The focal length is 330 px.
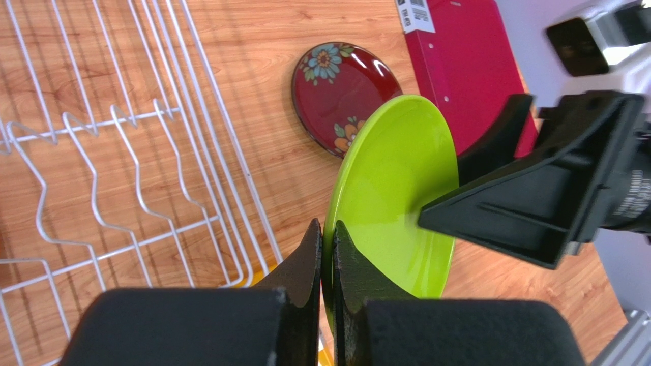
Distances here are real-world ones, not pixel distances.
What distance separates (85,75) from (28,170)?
99 mm

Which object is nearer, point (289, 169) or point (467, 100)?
point (289, 169)

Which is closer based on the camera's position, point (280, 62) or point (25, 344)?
point (25, 344)

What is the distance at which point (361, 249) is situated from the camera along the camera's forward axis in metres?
0.187

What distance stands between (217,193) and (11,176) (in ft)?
0.534

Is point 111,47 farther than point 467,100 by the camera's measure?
No

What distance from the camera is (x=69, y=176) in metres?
0.286

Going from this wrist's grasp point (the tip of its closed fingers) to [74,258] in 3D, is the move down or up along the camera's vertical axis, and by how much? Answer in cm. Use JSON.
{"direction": "down", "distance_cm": 4.2}

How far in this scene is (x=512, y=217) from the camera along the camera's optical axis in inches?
7.53

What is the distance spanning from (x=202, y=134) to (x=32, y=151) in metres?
0.139

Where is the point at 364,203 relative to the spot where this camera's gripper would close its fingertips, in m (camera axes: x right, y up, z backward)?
(0.020, 0.009, -0.035)

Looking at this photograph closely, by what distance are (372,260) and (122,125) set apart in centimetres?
27.2

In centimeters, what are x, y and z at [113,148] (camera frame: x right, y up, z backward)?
(-20.2, 3.6, -30.5)

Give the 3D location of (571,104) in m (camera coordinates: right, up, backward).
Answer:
(0.149, 0.050, -0.202)

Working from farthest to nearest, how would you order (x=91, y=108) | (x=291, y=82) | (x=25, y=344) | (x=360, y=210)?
(x=291, y=82), (x=91, y=108), (x=25, y=344), (x=360, y=210)

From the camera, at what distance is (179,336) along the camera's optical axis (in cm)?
3.1

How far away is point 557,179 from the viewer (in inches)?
7.25

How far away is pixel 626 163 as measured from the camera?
0.581 ft

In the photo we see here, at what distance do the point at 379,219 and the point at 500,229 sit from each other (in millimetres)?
72

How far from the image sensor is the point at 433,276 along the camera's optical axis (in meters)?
0.229

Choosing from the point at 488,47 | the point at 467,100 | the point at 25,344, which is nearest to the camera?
the point at 25,344

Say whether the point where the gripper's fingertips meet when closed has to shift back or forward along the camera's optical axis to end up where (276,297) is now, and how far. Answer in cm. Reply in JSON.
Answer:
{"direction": "back", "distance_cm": 11.3}

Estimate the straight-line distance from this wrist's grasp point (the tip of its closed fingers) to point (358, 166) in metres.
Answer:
0.041

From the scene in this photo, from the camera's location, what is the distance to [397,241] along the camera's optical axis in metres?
0.211

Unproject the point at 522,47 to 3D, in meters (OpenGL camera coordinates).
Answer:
(0.358, 0.259, -0.608)

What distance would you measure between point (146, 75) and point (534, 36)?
638mm

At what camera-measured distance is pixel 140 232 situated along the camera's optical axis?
299mm
